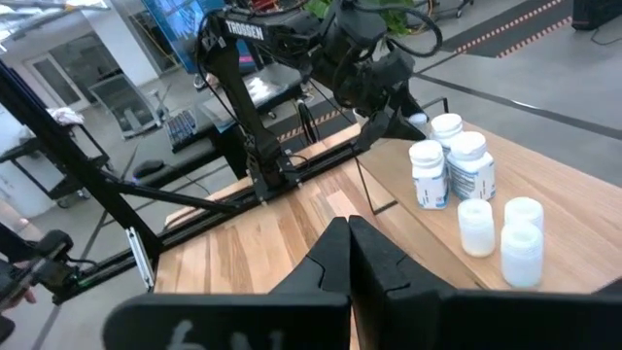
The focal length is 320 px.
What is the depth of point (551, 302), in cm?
3.5
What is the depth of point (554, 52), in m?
2.920
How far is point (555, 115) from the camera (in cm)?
218.4
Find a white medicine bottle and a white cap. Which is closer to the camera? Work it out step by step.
White medicine bottle: pixel (445, 124), depth: about 42.5 cm
White cap: pixel (523, 208), depth: about 30.4 cm
Compare the depths: 30.4 < 42.5
Closer to the camera: white cap
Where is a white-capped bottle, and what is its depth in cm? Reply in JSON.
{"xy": [476, 223], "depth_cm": 31.8}
